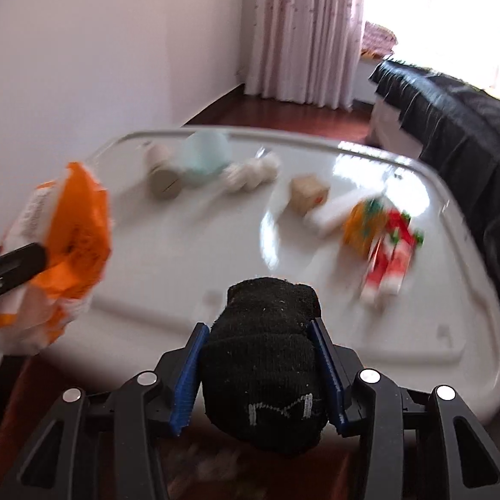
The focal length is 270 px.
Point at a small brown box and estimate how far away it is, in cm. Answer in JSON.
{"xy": [309, 193], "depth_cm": 28.8}
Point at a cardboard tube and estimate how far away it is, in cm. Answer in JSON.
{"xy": [163, 176], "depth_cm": 29.4}
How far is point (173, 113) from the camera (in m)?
1.011
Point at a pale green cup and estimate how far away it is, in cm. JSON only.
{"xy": [206, 159], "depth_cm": 33.2}
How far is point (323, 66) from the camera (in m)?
1.441
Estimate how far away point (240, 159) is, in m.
0.383
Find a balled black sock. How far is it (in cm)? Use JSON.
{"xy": [264, 361], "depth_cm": 8.4}
